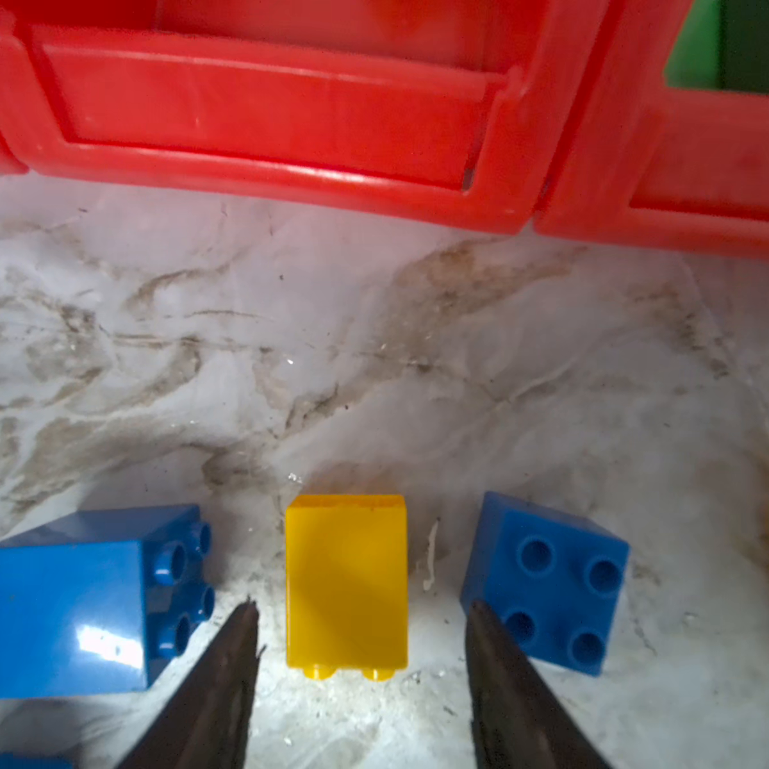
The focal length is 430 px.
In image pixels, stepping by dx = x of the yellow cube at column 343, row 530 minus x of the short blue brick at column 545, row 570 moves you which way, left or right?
left
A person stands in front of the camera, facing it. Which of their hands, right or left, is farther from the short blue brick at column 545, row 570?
right
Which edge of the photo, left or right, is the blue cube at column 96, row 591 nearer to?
left
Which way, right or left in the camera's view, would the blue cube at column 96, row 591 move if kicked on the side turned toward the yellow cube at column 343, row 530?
left
